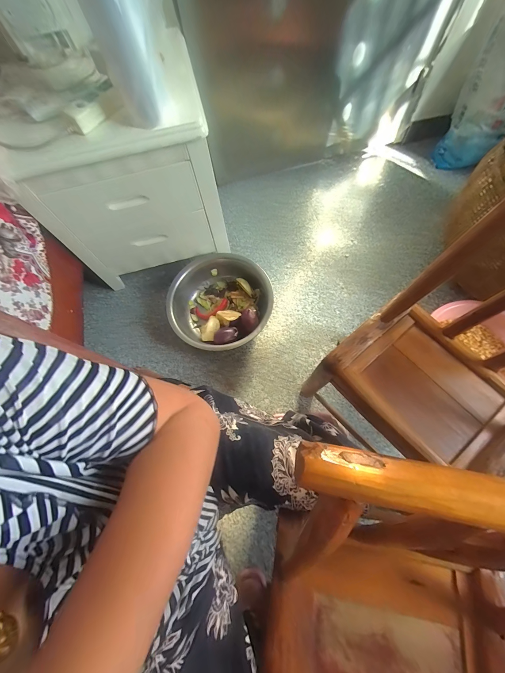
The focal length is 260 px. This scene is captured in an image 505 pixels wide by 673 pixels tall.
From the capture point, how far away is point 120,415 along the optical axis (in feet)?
0.63

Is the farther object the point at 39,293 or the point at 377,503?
the point at 39,293

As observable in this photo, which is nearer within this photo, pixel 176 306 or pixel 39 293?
pixel 39 293

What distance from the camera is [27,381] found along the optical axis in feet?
0.51

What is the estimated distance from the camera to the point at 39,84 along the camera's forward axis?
558mm

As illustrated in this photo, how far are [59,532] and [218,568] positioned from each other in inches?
13.10

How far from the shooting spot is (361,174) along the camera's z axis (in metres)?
1.18

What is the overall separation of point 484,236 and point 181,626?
27.65 inches

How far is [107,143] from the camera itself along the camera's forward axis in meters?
0.53

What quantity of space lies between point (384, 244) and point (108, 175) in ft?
3.08

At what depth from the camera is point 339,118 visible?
1.05 meters

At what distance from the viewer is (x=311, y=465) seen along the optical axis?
204 mm

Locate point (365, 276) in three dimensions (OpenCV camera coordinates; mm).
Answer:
(420, -223, 972)

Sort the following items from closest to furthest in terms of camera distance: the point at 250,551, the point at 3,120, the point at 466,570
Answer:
the point at 466,570 < the point at 3,120 < the point at 250,551

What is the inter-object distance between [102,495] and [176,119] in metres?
0.64

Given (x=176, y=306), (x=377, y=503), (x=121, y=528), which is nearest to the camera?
(x=121, y=528)

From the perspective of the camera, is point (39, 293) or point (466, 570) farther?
point (39, 293)

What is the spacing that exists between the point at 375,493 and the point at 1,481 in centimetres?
23.7

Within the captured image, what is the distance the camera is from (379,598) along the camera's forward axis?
0.43 m

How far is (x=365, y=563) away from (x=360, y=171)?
1387mm

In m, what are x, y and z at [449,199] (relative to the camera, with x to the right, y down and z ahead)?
(0.802, -0.558, 1.067)

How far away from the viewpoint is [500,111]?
0.94 meters

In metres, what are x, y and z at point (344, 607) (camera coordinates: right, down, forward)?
(0.152, 0.449, 0.433)
